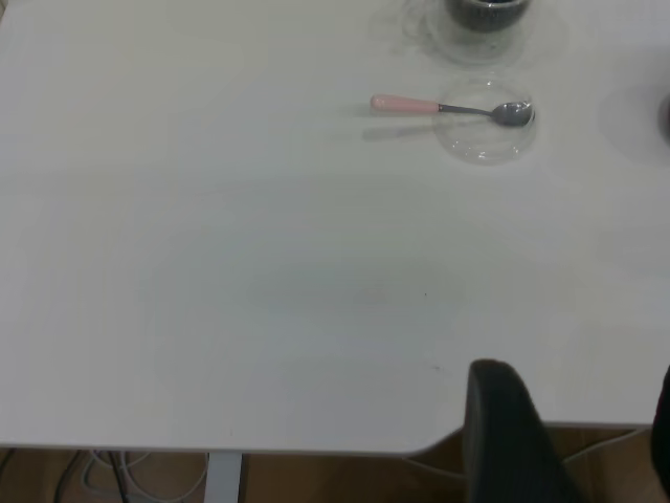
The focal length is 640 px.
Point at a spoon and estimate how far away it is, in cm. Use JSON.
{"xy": [515, 114], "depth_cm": 55.6}
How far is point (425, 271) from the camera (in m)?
0.505
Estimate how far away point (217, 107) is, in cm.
57.8
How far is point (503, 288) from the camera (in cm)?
49.7
